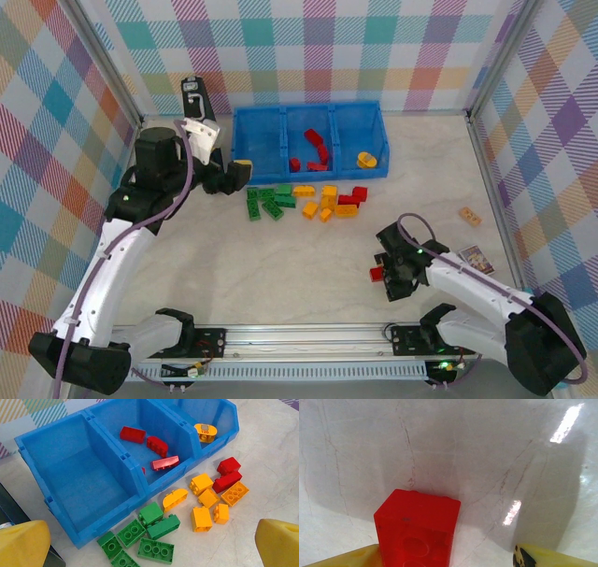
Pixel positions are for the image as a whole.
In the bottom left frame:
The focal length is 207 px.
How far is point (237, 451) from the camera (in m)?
0.56
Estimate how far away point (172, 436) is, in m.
0.49
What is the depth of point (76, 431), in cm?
48.3
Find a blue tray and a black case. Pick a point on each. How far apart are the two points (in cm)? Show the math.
Blue tray: pixel (51, 426), depth: about 43.3 cm
Black case: pixel (1, 510), depth: about 21.7 cm
Offset across the image: about 12.9 cm
Depth offset = 43.3 - 21.7 = 21.6 cm
Straight-line distance = sqrt(offset across the image^2 + depth offset^2) = sqrt(12.9^2 + 21.6^2) = 25.2 cm
